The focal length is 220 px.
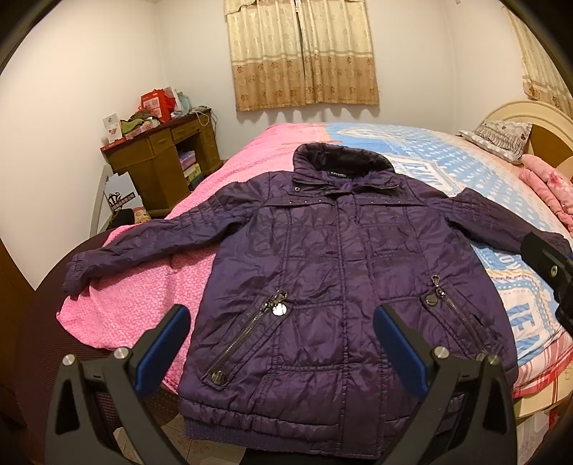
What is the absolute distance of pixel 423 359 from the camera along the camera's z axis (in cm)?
6.0

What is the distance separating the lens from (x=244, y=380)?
0.188m

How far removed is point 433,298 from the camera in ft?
0.657

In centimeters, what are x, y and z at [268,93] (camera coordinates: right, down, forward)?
(-11.3, -149.0, 181.5)

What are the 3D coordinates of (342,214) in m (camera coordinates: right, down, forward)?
(0.102, -0.047, 0.343)

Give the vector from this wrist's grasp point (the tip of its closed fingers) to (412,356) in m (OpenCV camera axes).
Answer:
(0.052, 0.009, -0.065)

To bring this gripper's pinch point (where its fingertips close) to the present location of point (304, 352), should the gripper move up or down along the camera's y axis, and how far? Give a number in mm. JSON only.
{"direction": "down", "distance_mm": 75}

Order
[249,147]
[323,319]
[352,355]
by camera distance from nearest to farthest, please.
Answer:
[352,355] < [323,319] < [249,147]

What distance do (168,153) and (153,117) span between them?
1.488 ft

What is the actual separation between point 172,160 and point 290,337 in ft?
5.846

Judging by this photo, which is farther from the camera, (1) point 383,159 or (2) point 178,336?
(1) point 383,159

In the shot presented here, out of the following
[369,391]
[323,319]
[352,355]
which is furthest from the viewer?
[323,319]

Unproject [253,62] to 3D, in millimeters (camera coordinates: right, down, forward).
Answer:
(-260, -1782, 1604)

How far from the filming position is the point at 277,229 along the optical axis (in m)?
0.342

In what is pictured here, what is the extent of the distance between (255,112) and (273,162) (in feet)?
5.832

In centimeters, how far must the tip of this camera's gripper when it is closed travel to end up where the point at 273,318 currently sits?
11.7

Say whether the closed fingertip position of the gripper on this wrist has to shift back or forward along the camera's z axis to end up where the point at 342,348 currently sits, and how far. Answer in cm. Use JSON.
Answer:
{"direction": "forward", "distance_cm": 6.4}

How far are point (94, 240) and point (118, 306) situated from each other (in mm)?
310

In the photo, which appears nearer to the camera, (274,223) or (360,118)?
(274,223)

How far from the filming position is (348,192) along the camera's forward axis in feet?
1.327

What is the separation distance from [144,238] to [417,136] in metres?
1.314

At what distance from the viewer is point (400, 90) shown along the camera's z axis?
1.558 meters

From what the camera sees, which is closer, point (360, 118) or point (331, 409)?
point (331, 409)

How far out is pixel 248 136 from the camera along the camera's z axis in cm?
221.1

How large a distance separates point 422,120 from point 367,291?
243.7 cm

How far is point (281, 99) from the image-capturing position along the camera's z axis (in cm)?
183.2

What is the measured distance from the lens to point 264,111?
6.565ft
